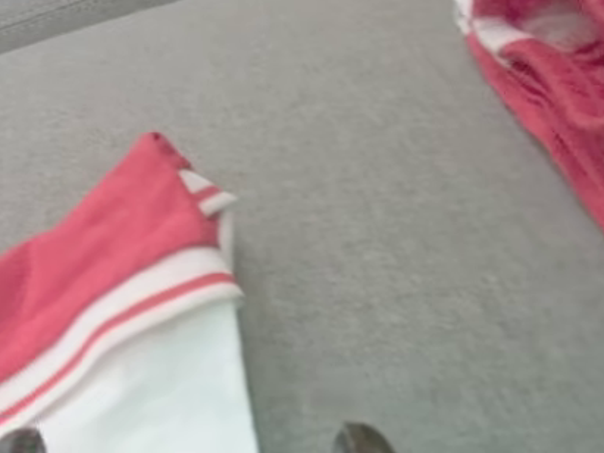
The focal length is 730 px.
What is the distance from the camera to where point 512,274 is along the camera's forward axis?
202mm

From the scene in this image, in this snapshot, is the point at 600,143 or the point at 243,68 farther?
the point at 243,68

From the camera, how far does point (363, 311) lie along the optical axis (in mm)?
196

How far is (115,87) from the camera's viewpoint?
31.1 centimetres

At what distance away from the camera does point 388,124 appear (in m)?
0.259

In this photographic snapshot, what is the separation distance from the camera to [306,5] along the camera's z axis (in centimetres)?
34.9

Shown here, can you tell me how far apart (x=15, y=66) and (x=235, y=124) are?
0.146 m

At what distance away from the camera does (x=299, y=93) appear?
282 millimetres

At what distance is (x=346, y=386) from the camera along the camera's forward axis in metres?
0.179

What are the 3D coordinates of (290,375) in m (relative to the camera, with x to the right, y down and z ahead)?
(-0.003, 0.037, 0.183)

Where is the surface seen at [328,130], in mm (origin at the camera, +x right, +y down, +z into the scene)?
(8, -31, 261)

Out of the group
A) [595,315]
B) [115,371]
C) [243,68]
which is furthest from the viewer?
[243,68]

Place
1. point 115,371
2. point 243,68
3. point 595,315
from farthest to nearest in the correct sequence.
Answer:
point 243,68 > point 595,315 > point 115,371

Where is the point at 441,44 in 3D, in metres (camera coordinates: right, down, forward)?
(0.049, -0.064, 0.297)

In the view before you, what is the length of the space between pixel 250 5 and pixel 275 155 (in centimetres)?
13.4

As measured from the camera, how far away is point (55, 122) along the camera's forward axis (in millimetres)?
294

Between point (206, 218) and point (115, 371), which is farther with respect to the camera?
point (206, 218)

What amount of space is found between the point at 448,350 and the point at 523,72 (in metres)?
0.107

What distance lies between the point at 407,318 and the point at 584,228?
0.181 ft

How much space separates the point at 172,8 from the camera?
381mm

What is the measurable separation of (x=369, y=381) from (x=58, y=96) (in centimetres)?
20.2
